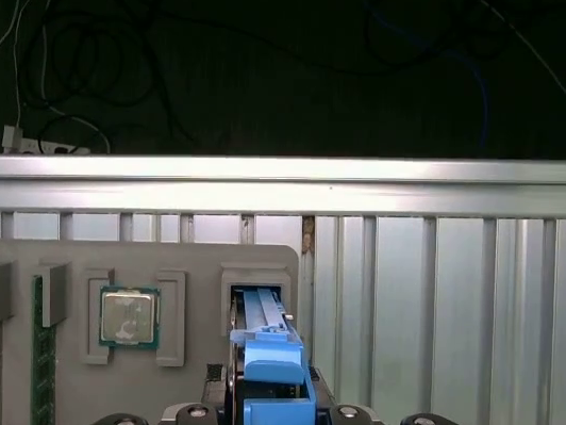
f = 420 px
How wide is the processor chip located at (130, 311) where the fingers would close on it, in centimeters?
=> 3.5 cm.
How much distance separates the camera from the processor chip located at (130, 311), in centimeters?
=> 25.6 cm.
